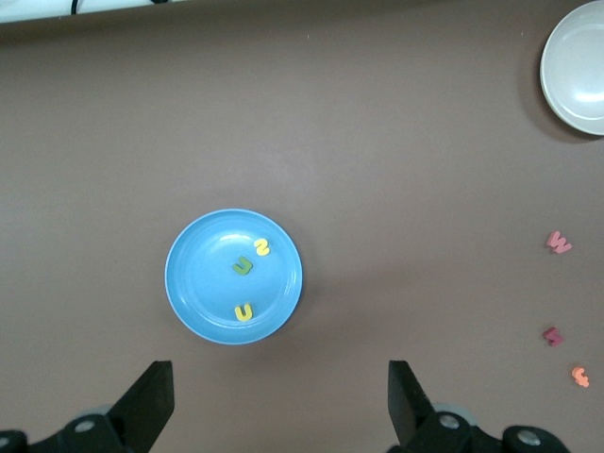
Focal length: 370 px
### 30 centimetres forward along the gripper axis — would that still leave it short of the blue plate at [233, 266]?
Yes

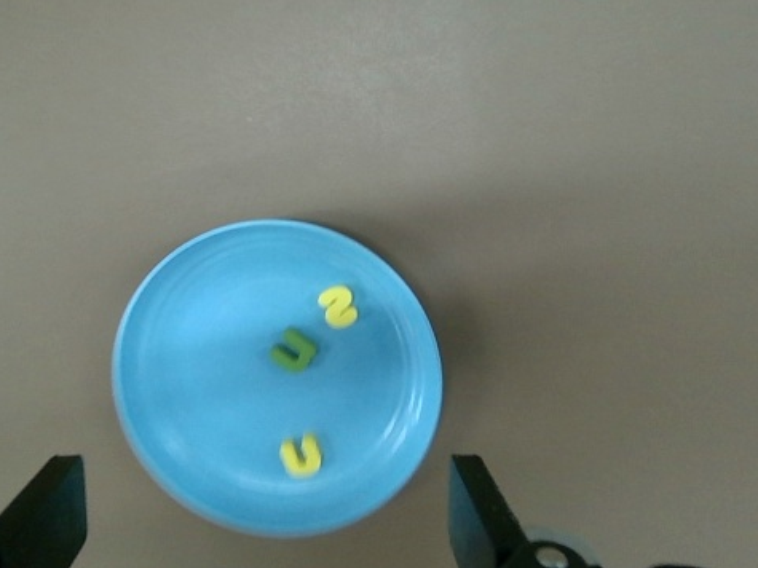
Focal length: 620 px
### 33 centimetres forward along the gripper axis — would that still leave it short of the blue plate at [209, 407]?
No

